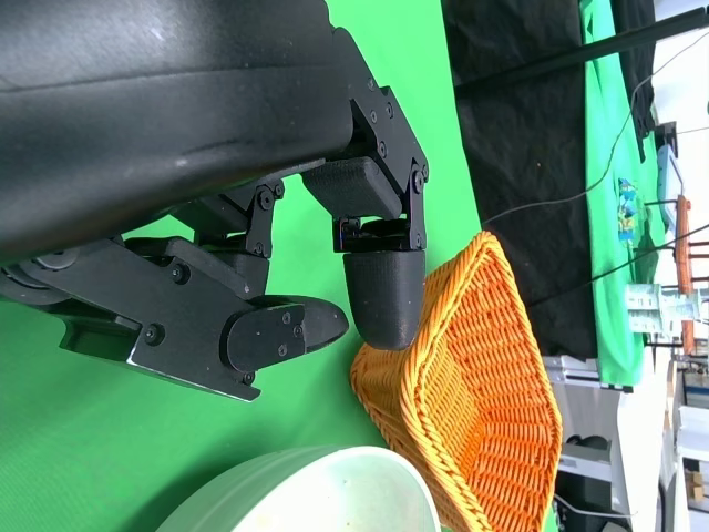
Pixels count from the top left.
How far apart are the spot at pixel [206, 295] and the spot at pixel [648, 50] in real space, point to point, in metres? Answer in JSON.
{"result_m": 1.224}

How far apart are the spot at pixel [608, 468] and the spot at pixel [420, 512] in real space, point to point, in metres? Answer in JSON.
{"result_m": 1.094}

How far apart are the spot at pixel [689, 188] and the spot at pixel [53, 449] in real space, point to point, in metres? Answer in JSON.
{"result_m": 2.063}

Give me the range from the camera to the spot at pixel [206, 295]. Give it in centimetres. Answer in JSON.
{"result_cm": 9.1}

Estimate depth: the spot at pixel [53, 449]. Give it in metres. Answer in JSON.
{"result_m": 0.198}

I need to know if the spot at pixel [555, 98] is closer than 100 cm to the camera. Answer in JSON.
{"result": true}

